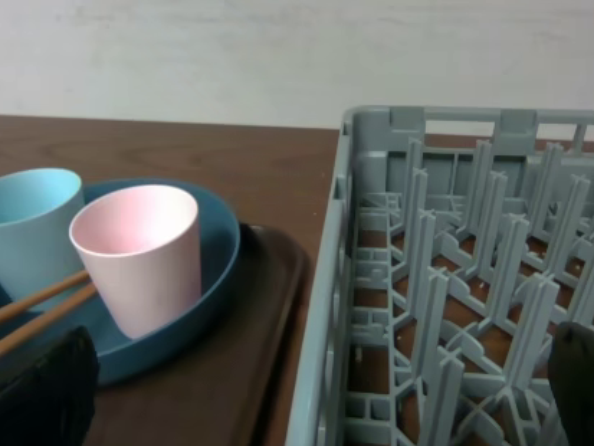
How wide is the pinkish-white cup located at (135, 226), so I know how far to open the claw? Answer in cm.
roughly 6.7cm
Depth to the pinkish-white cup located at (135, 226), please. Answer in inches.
roughly 12.3in
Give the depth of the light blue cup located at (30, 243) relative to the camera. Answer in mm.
roughly 286mm
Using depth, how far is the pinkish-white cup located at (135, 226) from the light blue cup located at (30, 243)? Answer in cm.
roughly 6.2cm
